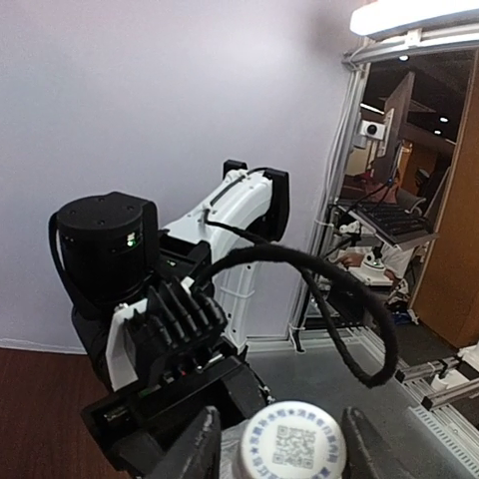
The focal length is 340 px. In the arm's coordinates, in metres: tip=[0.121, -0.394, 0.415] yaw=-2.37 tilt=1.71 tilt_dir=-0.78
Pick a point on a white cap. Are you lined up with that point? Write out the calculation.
White cap: pixel (293, 441)
Where the gripper would land if it went straight down: (281, 424)
Error right in the image ~ 0.002 m
Error up in the image ~ -0.014 m
Image right, in the arm's axes = (cos(yaw), sin(yaw)) = (cos(-2.37), sin(-2.37)) = (-0.717, -0.697)
Image up, in the arm's axes = (-sin(yaw), cos(yaw)) = (0.697, -0.717)
Move = error right * image right + error up * image up = 0.002 * (-0.717, -0.697) + (-0.014) * (0.697, -0.717) = (-0.011, 0.009) m
Target = tip + move = (0.121, -0.394) + (-0.011, 0.009) = (0.110, -0.385) m
Length of the move = sqrt((-0.011)**2 + 0.009**2) = 0.014 m
Lined up (within 0.02 m)? 0.014 < 0.02, so yes
